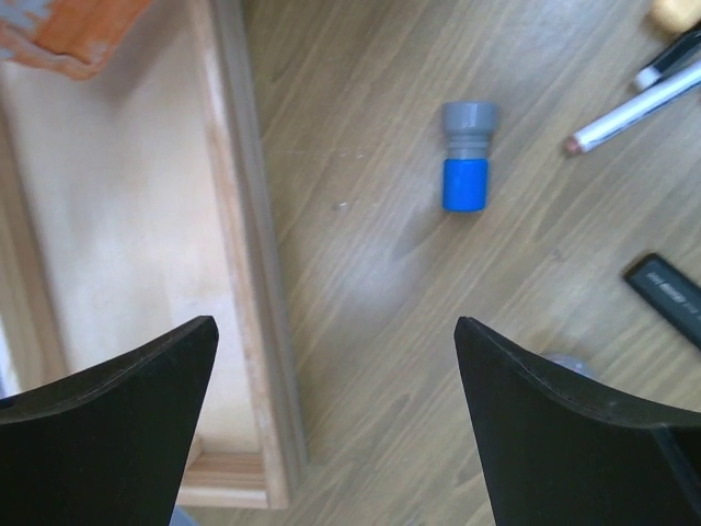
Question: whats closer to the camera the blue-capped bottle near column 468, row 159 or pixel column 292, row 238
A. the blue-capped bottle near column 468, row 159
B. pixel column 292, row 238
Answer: A

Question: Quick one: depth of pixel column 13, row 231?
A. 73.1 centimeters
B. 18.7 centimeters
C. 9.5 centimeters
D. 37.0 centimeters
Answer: D

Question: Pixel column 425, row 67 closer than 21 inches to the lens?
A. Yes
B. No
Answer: A

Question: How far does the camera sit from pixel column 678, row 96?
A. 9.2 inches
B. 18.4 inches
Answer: A

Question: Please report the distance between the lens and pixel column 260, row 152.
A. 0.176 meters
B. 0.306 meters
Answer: B

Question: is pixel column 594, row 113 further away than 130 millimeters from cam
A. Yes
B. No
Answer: A

